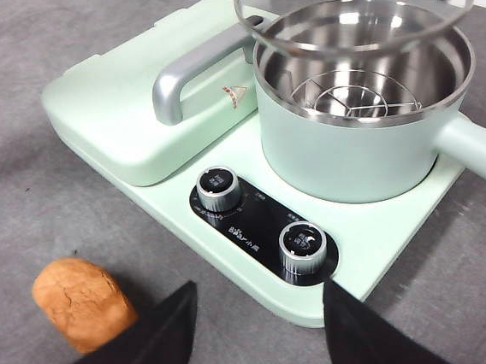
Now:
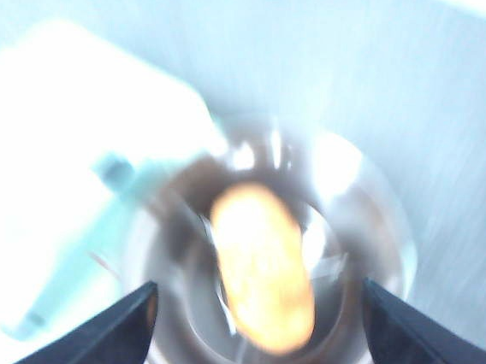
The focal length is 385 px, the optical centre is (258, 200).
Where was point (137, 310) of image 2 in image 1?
on the gripper
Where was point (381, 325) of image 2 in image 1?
on the gripper
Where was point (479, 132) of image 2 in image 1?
out of view
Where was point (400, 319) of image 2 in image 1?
on the gripper
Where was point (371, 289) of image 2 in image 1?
on the gripper
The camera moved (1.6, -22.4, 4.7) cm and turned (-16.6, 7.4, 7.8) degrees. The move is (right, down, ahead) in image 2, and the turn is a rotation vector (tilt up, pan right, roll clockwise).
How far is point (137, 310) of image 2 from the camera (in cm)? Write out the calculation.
Match in image 1: it moves with the camera, so can't triangulate
Depth: about 10.3 cm
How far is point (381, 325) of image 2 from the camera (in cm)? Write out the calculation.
Match in image 1: it moves with the camera, so can't triangulate
Depth: about 10.3 cm
